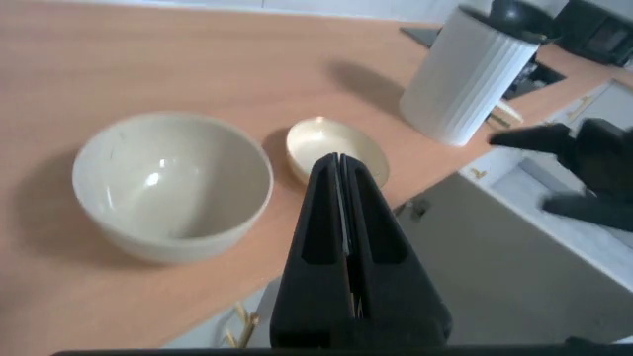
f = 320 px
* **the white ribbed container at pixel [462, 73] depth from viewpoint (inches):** 19.5
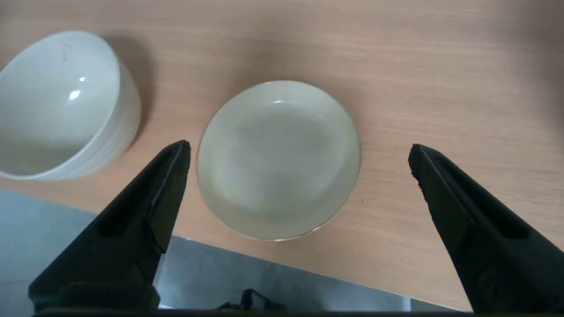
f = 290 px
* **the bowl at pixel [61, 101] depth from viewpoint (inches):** 12.7
